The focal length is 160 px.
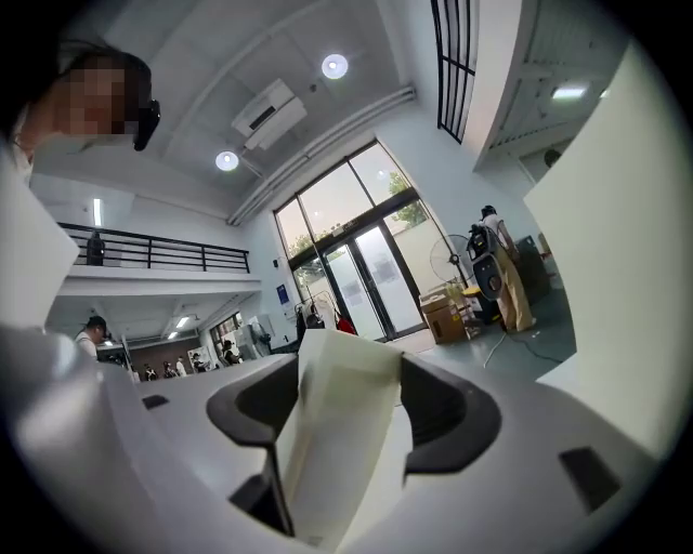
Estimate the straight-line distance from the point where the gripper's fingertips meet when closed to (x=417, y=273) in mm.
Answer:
3187

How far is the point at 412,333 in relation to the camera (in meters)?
2.918

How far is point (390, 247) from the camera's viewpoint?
320.2 cm

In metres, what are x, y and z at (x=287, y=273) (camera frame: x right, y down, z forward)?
(-1.458, 0.015, 3.921)

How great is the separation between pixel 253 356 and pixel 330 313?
2.472m

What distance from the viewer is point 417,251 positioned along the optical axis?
3.002 meters

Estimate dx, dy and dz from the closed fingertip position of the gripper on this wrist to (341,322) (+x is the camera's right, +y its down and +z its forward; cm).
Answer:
(-7.8, 92.2, 295.3)

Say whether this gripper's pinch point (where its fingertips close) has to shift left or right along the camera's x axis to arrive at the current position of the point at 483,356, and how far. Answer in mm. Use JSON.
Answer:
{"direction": "right", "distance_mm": 1379}

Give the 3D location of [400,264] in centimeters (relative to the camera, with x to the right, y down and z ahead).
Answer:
(106.3, -15.9, 310.6)

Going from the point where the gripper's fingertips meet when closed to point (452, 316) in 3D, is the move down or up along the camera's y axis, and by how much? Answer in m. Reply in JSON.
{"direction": "down", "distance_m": 0.555}

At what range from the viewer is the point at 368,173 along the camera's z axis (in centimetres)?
344.0

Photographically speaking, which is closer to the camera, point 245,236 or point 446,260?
point 446,260

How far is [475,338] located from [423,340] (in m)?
0.867

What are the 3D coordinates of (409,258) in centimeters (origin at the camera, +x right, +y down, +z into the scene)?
(124.7, -28.5, 305.0)

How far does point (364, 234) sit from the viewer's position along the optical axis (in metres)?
3.448

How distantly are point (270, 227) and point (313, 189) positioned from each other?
1.563m

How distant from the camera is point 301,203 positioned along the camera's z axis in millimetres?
4115

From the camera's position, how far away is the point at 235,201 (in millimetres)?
4558

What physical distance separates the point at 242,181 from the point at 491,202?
20.506 feet

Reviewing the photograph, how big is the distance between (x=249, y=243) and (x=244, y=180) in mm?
2009

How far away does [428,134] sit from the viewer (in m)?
2.617

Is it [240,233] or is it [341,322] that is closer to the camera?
[341,322]

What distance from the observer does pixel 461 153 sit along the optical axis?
2265 millimetres

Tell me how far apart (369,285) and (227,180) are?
198.05 inches

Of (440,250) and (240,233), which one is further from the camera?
(240,233)
